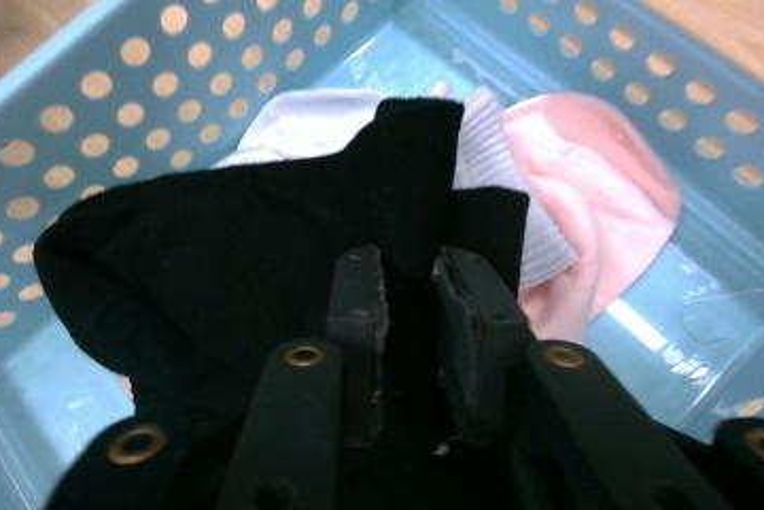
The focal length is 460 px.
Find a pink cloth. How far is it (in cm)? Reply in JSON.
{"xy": [601, 183], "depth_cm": 16.2}
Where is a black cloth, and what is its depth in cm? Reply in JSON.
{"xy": [185, 260], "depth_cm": 16.7}
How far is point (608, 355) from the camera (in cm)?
16.2
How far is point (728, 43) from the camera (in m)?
0.185
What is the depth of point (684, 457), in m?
0.050
